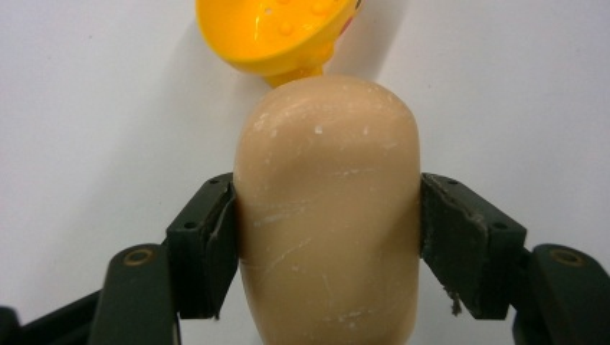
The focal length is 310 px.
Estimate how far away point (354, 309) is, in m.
0.09
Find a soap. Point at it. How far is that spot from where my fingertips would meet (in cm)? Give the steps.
Where the fingertips would meet: pixel (331, 193), depth ~ 11.4 cm
Soap: pixel (327, 168), depth ~ 7.9 cm
Forward = object depth - fingertip depth = 7.9 - 11.4 = -3.5 cm
Right of the fingertips ~ -0.4 cm
Down from the fingertips ~ -0.8 cm
Total distance = sqrt(forward**2 + right**2 + down**2) = sqrt((-3.5)**2 + (-0.4)**2 + (-0.8)**2) = 3.6 cm
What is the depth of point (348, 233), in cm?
8.2
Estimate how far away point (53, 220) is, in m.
0.17
